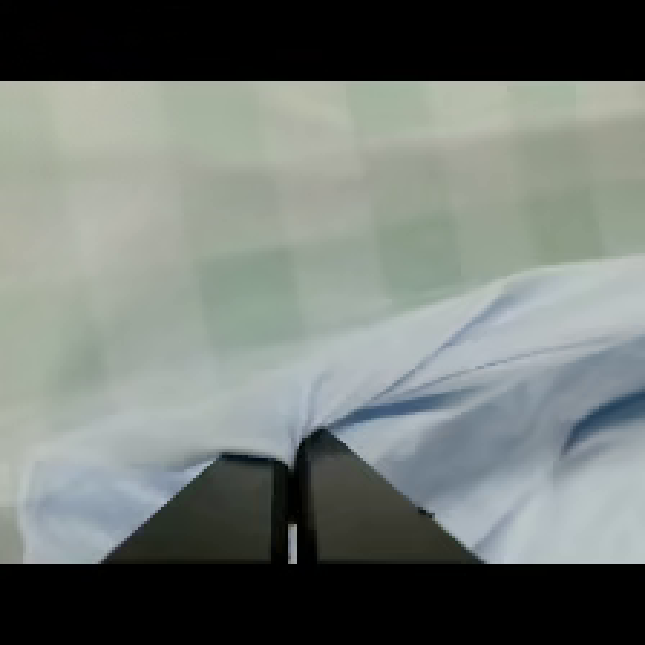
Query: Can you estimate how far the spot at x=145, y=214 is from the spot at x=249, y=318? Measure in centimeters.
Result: 5 cm
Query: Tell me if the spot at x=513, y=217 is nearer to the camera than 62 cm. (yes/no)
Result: yes
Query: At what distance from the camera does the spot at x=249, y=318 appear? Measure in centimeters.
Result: 27 cm
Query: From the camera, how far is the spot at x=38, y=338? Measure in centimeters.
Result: 24 cm
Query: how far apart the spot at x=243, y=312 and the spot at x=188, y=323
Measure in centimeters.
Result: 2 cm
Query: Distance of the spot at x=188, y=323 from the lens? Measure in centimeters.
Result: 26 cm
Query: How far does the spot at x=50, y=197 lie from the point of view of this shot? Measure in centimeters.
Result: 25 cm
